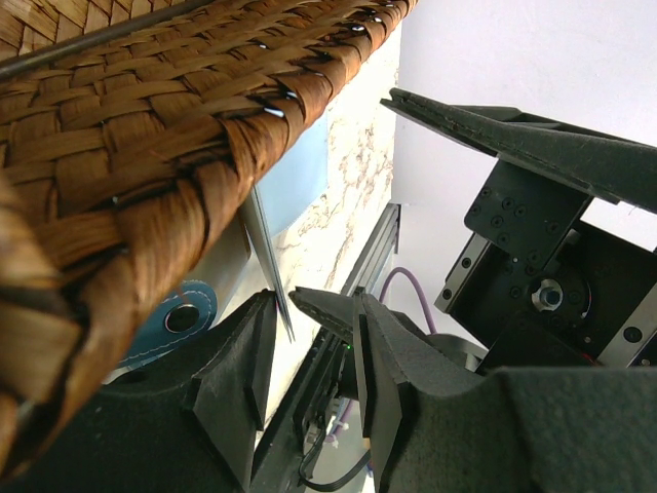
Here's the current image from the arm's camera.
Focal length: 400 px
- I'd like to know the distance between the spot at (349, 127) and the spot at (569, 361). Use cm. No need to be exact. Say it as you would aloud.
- Twenty-five centimetres
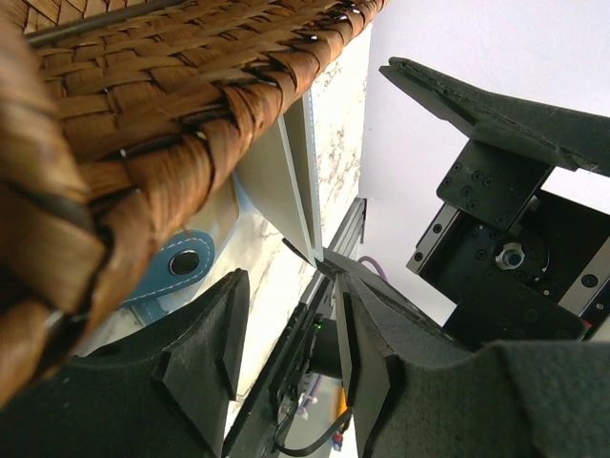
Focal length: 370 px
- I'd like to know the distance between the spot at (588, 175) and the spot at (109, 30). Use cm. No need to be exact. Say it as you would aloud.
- Fifty-seven centimetres
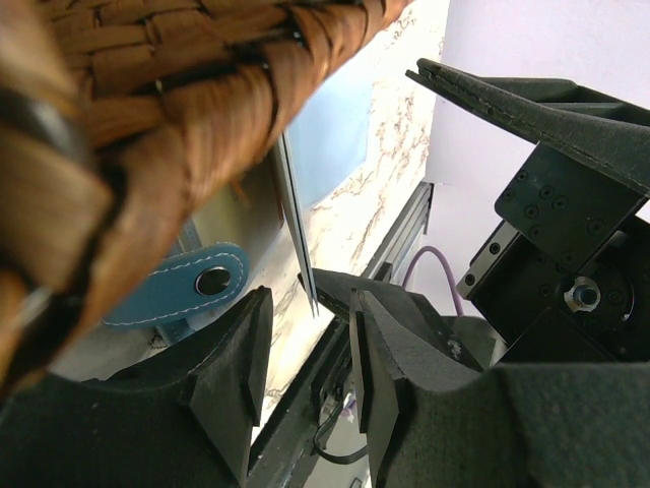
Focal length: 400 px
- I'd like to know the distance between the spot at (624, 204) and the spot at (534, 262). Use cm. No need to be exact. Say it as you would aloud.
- Five centimetres
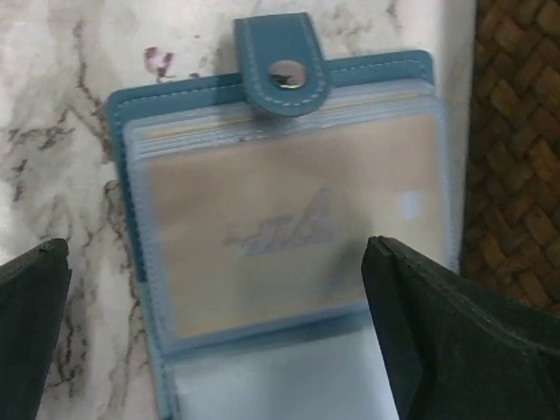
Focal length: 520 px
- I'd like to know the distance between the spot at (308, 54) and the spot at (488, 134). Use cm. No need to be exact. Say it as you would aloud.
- Seven centimetres
